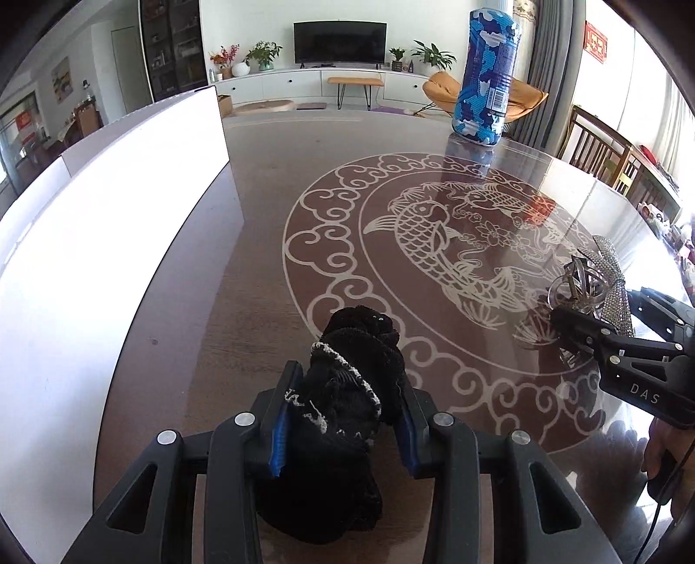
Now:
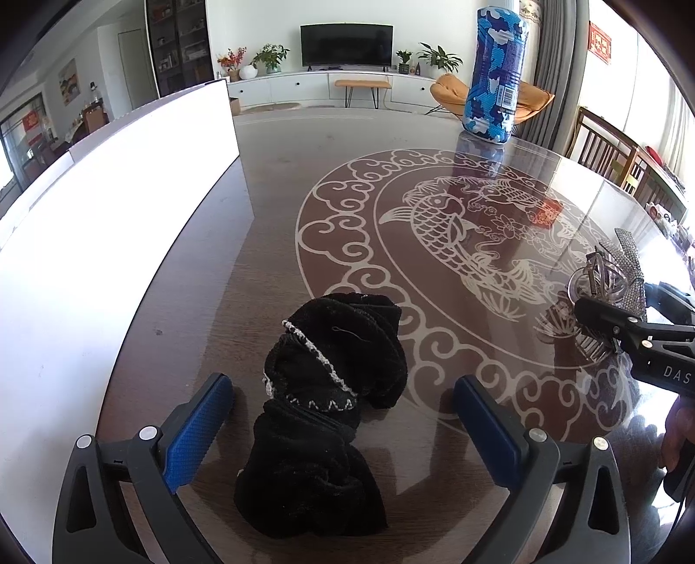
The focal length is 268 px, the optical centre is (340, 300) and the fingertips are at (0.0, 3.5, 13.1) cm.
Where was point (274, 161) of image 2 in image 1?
[263, 167]
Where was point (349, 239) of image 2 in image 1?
[333, 249]
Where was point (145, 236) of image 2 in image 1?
[139, 248]
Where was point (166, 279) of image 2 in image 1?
[160, 289]
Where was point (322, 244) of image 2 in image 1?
[308, 255]
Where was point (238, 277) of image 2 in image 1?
[227, 287]
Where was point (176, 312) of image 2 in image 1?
[170, 322]
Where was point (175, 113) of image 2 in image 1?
[168, 121]
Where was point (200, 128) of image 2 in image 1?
[190, 137]
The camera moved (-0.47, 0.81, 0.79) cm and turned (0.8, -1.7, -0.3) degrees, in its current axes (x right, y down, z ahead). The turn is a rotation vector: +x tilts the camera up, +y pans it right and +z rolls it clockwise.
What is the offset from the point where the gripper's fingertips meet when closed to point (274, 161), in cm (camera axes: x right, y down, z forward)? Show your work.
In image 1: (263, 167)
Lens distortion: too large to triangulate
Depth by eye ≈ 25.2 cm
Right of the camera ≈ -7.1 cm
Down from the camera ≈ -14.9 cm
Offset = (right, down, depth) − fingertips = (-7.1, -14.9, 25.2) − (0.0, 3.5, 13.1) = (-7.1, -18.4, 12.1) cm
If I closed now, would that point be between the fingertips? no
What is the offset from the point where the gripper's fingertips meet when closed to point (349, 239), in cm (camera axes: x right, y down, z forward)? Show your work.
In image 1: (333, 249)
Lens distortion: small
Without the rotation = (333, 249) rotated by (-0.8, 1.7, 0.3) degrees = (341, 253)
Shift in y = 253 − 239 = 14 px
Pixels from centre = 253 − 300 = -47 px
Depth = (focal length × move down − pixels from centre × move ahead) ÷ shift = (268 × 0.81 − (-47) × 0.79) ÷ 14 = (217.08 − (-37.13)) ÷ 14 = 254.21 ÷ 14 = 18.2 cm
Right of the camera = (x − centre x) × depth ÷ focal length = (349 − 340) × 18.2 ÷ 268 = 0.6 cm
Down from the camera = (y − centre y) × depth ÷ focal length = (239 − 300) × 18.2 ÷ 268 = -4.1 cm
Offset = (right, down, depth) − fingertips = (0.6, -4.1, 18.2) − (0.0, 3.5, 13.1) = (0.6, -7.6, 5.1) cm
If I closed now, would that point be between the fingertips? no
